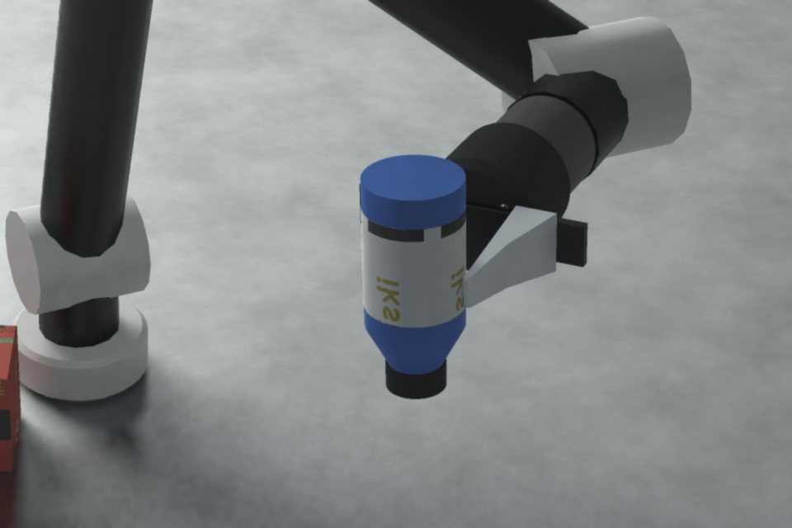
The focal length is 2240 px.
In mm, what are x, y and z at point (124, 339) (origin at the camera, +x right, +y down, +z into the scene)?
(-194, 54, 1596)

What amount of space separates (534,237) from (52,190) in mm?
508

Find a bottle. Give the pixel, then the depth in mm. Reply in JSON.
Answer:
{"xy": [413, 267], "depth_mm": 1038}

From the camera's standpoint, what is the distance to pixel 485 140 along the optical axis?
1135 mm

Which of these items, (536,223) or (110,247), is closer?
(536,223)

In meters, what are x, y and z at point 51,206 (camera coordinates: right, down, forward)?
(-0.233, -0.039, 1.511)

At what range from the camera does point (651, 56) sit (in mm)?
1240

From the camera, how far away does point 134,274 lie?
156.0cm

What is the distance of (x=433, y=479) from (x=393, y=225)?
53.4cm

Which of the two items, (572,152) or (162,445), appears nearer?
(572,152)

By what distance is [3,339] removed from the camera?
1514 millimetres

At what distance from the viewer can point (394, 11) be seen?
4.129ft

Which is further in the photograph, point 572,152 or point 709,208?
point 709,208

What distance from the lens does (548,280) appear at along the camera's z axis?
5.754ft

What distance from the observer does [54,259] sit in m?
1.528

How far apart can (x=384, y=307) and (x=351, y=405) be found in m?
0.556

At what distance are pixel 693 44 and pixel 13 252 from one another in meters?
0.792

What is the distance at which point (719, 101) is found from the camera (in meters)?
2.018
